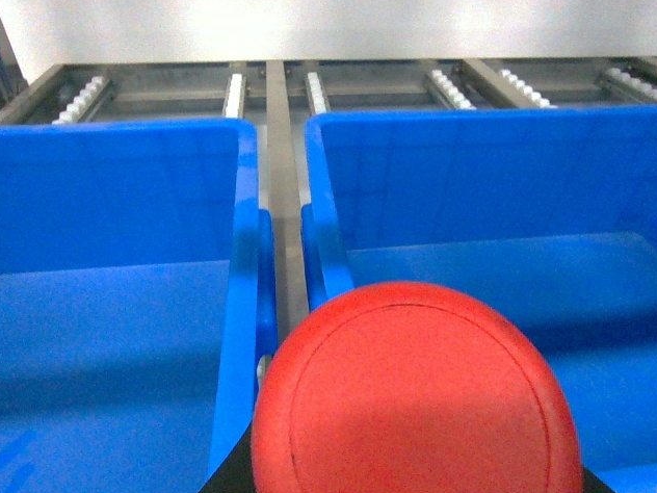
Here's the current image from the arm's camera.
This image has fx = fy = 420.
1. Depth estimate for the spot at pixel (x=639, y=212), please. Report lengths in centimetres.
49.1 cm
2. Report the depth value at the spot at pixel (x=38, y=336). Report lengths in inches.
15.1 in
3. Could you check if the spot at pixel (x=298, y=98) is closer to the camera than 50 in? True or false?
True
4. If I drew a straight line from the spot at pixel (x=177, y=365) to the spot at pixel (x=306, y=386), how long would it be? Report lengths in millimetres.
339 mm
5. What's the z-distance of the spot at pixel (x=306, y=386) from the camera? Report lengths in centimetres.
6.0 cm
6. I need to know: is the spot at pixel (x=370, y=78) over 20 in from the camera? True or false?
True
